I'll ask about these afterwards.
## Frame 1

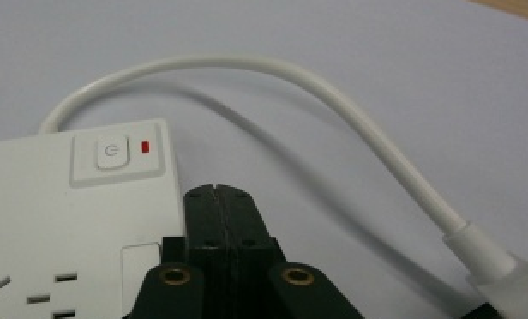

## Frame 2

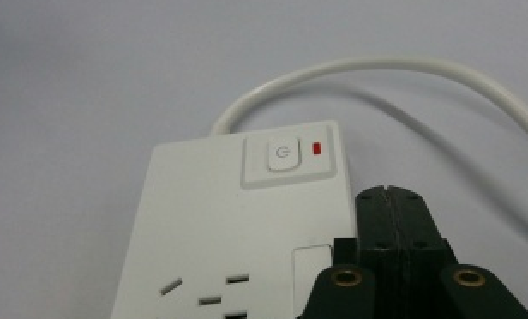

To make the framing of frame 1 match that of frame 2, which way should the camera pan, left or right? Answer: Left.
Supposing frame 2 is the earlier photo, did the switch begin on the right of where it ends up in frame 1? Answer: Yes.
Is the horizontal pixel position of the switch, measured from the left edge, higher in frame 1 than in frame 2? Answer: No.
